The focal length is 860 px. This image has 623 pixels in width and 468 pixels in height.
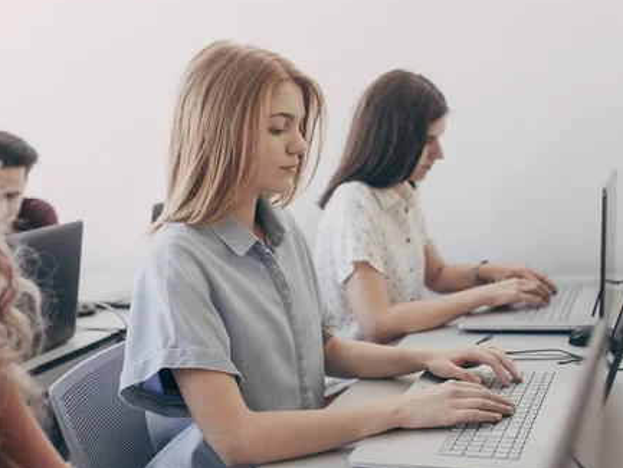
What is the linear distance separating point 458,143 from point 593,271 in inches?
21.7

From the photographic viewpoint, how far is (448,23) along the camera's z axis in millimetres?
2553

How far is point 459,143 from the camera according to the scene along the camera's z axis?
2.58m

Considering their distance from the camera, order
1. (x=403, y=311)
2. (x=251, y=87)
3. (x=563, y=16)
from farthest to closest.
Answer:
(x=563, y=16), (x=403, y=311), (x=251, y=87)

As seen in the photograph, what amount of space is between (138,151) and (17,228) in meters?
0.49

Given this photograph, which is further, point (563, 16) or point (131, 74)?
point (131, 74)

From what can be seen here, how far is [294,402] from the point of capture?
143 centimetres

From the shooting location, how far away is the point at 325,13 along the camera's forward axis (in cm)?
269

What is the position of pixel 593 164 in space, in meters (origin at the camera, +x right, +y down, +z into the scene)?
(0.81, -0.20, 2.43)

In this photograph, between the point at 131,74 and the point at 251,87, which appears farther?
the point at 131,74

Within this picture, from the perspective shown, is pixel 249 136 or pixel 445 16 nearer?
pixel 249 136

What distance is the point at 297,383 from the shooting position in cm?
145

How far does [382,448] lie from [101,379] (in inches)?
19.5

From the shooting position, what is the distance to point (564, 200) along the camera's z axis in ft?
8.15

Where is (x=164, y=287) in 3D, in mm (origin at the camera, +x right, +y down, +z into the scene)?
(-214, 78, 1270)

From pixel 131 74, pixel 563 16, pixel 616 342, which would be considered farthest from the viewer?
pixel 131 74

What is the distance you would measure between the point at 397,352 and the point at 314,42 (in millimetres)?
1432

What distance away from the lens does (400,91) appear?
211 centimetres

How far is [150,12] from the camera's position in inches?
115

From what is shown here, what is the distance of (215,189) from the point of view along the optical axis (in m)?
1.36

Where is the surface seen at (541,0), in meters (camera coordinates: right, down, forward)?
(0.66, -0.67, 2.43)

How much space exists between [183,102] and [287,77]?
176mm

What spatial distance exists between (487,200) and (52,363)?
1312mm
